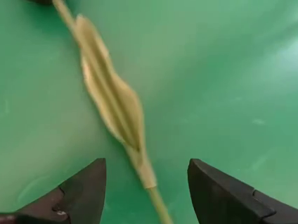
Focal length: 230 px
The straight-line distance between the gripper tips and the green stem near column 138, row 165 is 3.1cm.
